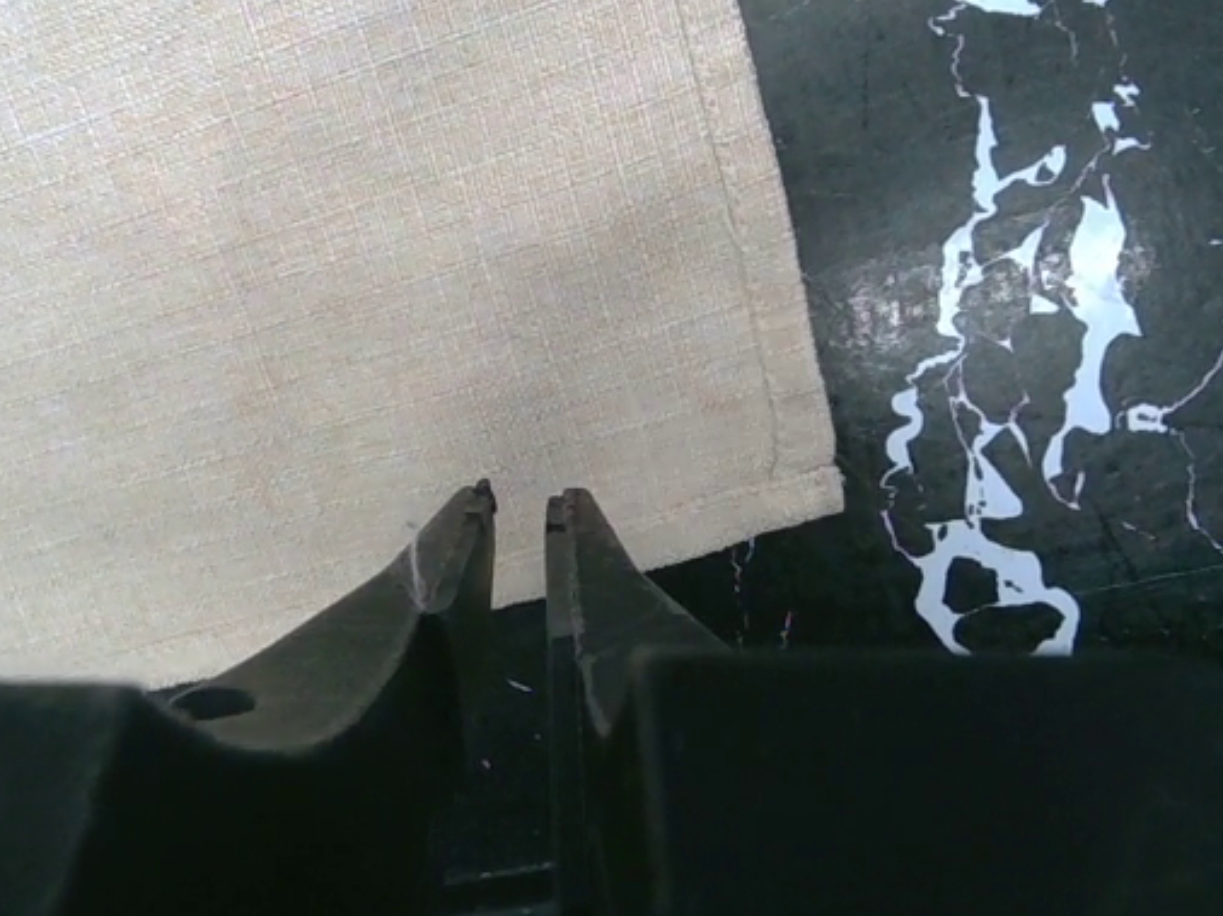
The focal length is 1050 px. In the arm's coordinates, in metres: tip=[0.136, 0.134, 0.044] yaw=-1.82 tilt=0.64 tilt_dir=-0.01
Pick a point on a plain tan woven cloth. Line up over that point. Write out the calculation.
Plain tan woven cloth: pixel (163, 199)
Going straight down, the gripper lands at: (552, 442)
Offset right in the image ≈ -0.067 m
Offset up in the image ≈ 0.041 m
Image right, in the arm's axes = (cos(yaw), sin(yaw)) = (cos(-1.82), sin(-1.82)) = (-0.247, -0.969)
Image up, in the arm's axes = (-sin(yaw), cos(yaw)) = (0.969, -0.247)
Move = offset right × image right + offset up × image up = -0.067 × (-0.247, -0.969) + 0.041 × (0.969, -0.247) = (0.056, 0.055) m
Goal = tip + move = (0.136, 0.134) + (0.056, 0.055) = (0.192, 0.189) m
Length of the move = √(0.056² + 0.055²) = 0.078 m
Lined up before the move (within 0.02 m)? 0.078 ≥ 0.02, so no
